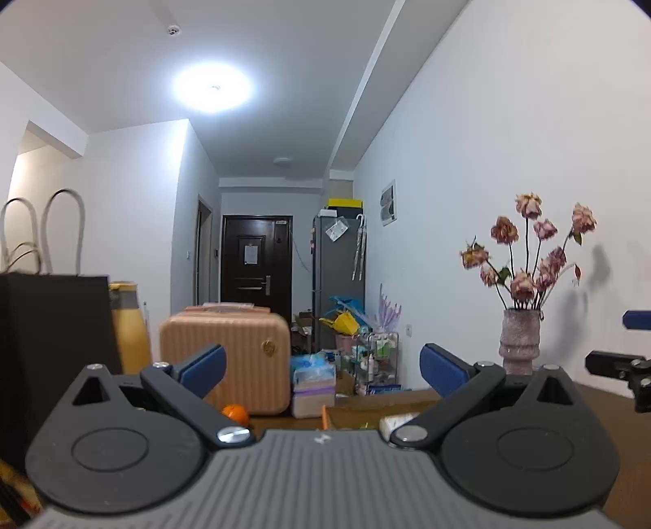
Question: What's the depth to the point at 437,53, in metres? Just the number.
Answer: 1.52

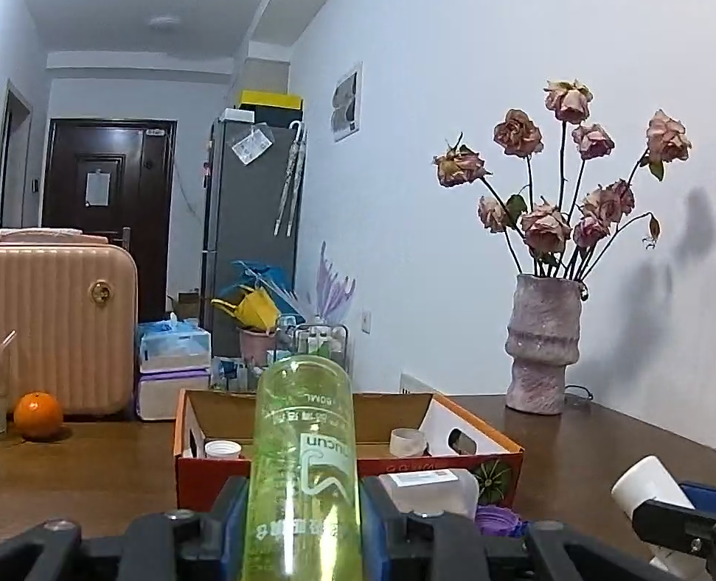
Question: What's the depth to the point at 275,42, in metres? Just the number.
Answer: 3.89

